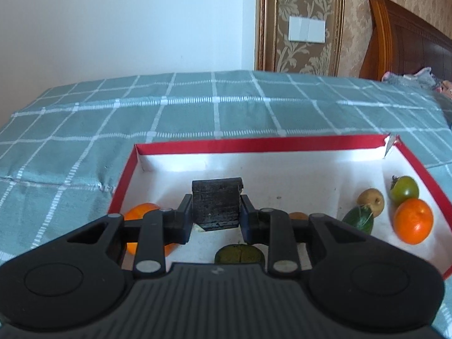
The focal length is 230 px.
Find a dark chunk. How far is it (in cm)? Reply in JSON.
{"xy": [217, 195], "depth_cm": 13.3}
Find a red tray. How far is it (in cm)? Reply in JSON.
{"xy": [254, 145], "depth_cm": 23.9}
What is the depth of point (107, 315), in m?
0.04
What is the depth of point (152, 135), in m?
0.31
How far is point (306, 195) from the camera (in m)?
0.21
